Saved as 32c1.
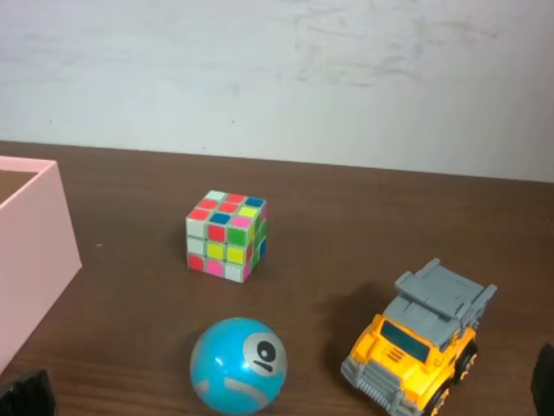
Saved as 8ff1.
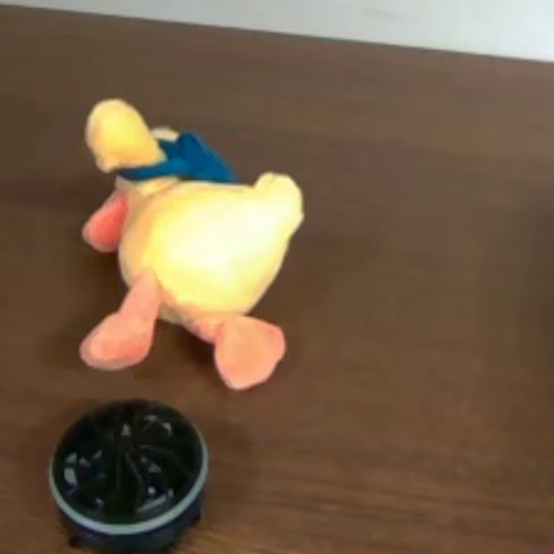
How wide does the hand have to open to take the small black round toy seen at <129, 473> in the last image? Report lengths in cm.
5.0

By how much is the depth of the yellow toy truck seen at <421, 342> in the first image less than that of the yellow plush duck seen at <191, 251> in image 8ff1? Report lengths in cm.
6.8

